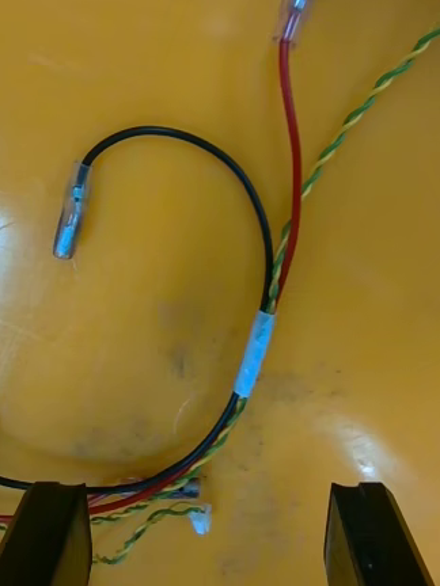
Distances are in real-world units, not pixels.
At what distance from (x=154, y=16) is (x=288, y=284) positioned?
0.07 metres

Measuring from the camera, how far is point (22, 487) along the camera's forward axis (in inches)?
6.02

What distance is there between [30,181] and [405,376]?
0.11 m

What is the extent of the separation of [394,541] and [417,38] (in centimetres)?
9.9

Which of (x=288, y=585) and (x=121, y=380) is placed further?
(x=288, y=585)

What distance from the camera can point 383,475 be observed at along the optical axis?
16.2cm

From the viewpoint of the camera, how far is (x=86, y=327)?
0.14 metres

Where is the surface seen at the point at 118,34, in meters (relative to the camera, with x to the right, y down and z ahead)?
(-0.021, -0.055, 0.108)

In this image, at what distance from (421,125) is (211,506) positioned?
119 mm

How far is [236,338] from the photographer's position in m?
0.14

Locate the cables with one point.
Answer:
(253,352)

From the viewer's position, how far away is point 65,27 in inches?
4.20

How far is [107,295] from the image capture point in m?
0.13

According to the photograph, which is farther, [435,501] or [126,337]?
[435,501]

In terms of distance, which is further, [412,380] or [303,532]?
[303,532]

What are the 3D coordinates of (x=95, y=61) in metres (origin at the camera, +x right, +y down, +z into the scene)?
(-0.027, -0.050, 0.110)

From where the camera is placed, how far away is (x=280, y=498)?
0.533 ft

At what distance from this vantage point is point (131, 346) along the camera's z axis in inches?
5.47
